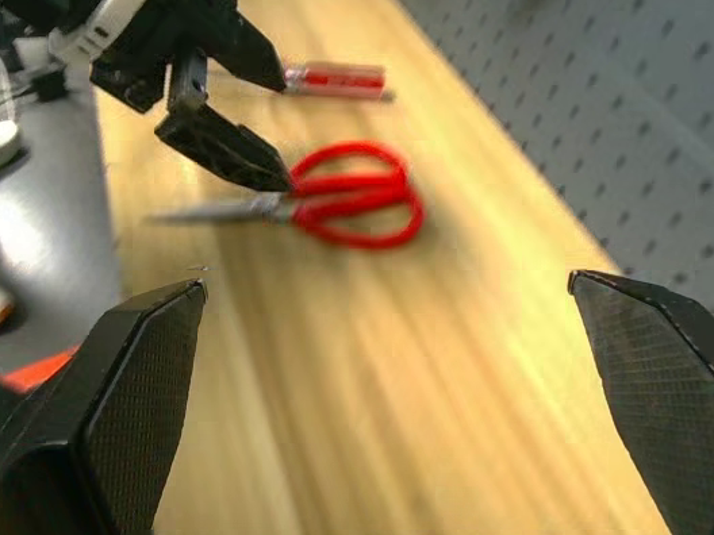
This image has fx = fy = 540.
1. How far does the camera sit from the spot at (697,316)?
3.1 inches
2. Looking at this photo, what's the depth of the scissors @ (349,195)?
13.2 inches
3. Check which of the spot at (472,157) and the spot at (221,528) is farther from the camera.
The spot at (472,157)
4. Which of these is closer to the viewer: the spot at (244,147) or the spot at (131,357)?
The spot at (131,357)
